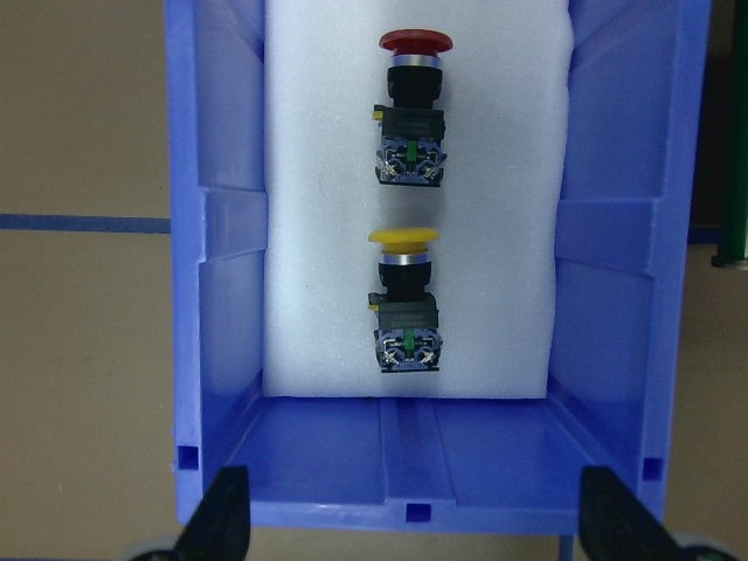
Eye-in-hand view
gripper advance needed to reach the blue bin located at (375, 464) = 9 cm
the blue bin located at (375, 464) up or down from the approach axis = down
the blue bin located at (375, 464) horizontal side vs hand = left
